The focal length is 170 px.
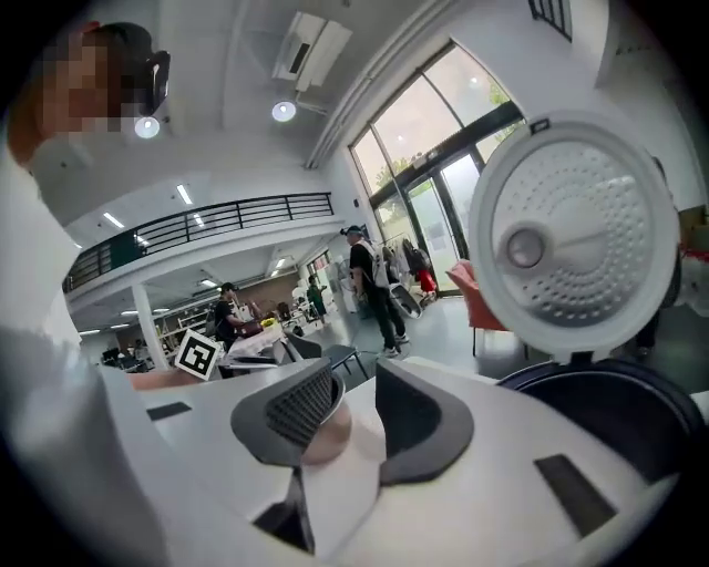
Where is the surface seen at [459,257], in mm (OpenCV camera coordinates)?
(1942, -376, 2775)

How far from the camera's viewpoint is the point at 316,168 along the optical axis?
5.00 metres

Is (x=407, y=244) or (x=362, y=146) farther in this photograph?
(x=362, y=146)

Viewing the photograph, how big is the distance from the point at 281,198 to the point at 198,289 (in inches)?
173.09

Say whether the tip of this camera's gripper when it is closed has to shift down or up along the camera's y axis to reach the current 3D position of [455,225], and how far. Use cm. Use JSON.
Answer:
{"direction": "up", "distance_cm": 99.4}

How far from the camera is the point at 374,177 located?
3.82 metres

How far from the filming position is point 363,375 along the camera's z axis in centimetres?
172.7

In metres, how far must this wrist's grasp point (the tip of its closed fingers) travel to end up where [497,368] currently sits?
1.70

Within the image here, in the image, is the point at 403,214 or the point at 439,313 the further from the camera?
the point at 403,214

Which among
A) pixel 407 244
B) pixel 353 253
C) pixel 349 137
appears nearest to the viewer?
pixel 353 253

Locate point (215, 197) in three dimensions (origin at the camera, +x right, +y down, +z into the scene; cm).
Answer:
(-353.6, -206.3, 335.1)

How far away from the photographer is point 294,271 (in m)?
6.48

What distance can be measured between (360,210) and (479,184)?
4295 millimetres

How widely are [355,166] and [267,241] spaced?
303.4 centimetres

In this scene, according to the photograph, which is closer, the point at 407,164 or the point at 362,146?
the point at 407,164

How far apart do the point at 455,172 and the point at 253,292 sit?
6.96 m

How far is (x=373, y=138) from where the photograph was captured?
343.8 centimetres

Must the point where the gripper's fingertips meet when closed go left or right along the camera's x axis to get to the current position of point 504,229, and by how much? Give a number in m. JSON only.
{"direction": "right", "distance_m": 0.179}

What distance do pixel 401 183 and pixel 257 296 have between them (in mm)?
5992

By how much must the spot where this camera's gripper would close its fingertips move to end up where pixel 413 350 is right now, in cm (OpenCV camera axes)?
(74.7, 83.7, 179.2)

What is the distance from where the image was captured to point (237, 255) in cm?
386.0

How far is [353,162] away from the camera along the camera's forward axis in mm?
4092

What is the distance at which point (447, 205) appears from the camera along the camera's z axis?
268.2 cm

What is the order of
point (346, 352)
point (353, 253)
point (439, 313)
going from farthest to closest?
point (439, 313) → point (353, 253) → point (346, 352)

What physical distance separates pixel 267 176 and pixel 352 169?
248.6cm

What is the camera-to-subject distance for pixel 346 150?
4045mm

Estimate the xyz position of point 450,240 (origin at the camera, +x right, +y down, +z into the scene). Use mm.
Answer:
(1804, -691, 2836)
